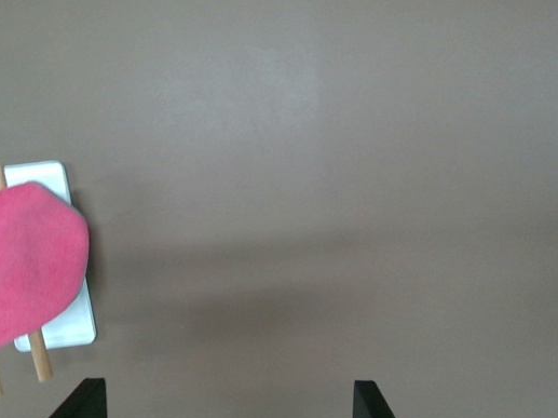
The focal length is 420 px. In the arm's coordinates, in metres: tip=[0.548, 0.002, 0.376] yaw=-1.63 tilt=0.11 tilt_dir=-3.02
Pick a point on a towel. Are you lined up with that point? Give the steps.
Towel: pixel (8, 269)
Going straight down, the gripper lands at: (245, 219)
Error right in the image ≈ -0.245 m
Error up in the image ≈ -0.027 m
Image right, in the arm's axes = (cos(yaw), sin(yaw)) = (cos(-1.63), sin(-1.63)) = (-0.059, -0.998)
Image up, in the arm's axes = (-sin(yaw), cos(yaw)) = (0.998, -0.059)
Move = error right × image right + error up × image up = -0.245 × (-0.059, -0.998) + (-0.027) × (0.998, -0.059) = (-0.012, 0.246) m
Goal = tip + move = (0.548, 0.002) + (-0.012, 0.246) = (0.536, 0.248) m
Length of the move = √((-0.012)² + 0.246²) = 0.246 m
Lined up (within 0.02 m)? 0.246 ≥ 0.02, so no
